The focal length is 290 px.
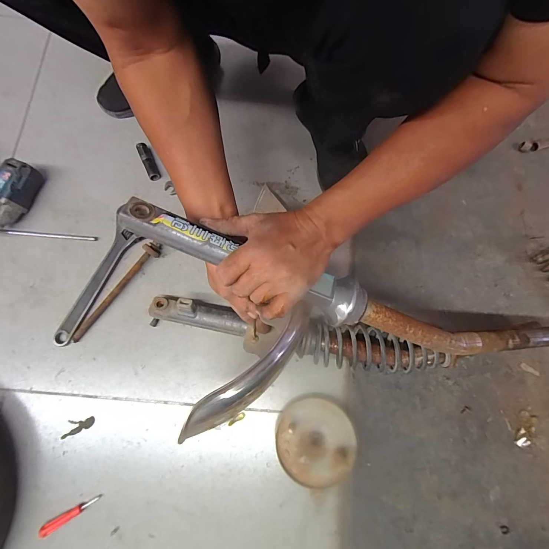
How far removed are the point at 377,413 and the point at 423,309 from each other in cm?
20.3

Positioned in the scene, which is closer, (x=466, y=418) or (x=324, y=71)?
(x=324, y=71)

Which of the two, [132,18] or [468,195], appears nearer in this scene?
[132,18]

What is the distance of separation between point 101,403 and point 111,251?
275 millimetres

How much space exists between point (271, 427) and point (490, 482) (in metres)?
0.38

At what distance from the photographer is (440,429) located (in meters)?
0.50

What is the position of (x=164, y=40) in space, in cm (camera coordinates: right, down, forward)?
(-11.8, -25.1, 31.3)

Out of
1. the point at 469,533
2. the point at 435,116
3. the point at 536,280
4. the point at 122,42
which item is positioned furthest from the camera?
the point at 536,280

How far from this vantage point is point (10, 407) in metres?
0.52

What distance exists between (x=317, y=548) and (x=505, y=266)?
0.60 metres

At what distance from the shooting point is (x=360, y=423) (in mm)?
506

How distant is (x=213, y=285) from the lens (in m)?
0.39

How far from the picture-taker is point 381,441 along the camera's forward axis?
1.641 ft

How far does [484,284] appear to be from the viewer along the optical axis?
559 mm

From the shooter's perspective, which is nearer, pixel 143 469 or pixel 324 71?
pixel 324 71

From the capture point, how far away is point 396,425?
0.50m

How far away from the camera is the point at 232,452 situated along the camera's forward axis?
502 mm

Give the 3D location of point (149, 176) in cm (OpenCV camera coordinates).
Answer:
(-25.2, -19.7, 59.0)

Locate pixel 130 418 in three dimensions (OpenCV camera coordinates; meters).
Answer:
(-0.249, 0.250, 0.506)

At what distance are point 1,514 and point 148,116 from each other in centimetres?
63.7

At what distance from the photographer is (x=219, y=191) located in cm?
37.5

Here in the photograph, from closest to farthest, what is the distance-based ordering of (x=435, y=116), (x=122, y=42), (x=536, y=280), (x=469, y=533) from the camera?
(x=435, y=116), (x=122, y=42), (x=469, y=533), (x=536, y=280)

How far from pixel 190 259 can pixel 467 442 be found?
59.0cm
